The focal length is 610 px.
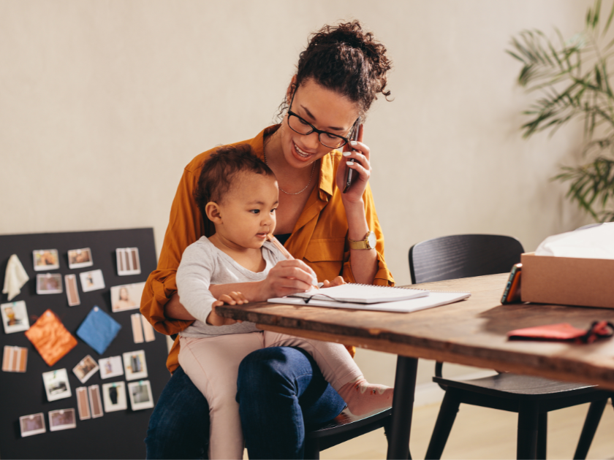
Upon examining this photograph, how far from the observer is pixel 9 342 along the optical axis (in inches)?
87.5

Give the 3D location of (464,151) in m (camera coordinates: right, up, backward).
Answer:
(0.90, 0.45, -3.52)

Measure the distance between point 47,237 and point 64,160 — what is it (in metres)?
0.32

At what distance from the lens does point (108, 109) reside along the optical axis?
2.48 metres

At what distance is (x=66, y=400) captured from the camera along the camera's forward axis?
2.28 metres

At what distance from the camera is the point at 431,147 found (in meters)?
3.38

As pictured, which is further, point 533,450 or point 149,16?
point 149,16

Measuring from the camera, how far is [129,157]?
2.54 metres

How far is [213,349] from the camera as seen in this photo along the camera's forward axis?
4.43ft

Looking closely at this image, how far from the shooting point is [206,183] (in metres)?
1.43

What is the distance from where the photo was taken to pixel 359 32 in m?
1.56

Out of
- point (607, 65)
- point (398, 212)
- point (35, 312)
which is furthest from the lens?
point (607, 65)

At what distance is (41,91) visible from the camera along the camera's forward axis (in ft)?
7.66

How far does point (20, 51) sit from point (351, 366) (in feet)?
5.95

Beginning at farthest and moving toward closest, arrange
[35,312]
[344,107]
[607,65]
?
[607,65] → [35,312] → [344,107]

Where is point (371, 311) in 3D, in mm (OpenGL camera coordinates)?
(110, -139, -1038)

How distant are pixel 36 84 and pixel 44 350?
1.04 m

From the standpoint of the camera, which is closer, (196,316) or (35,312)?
(196,316)

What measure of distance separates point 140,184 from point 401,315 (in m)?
1.84

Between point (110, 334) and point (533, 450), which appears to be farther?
point (110, 334)

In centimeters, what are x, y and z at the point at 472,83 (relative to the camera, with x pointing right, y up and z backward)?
(94, 84, -351)

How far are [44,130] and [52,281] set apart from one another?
1.96 ft

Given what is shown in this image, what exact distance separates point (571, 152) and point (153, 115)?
2.75m
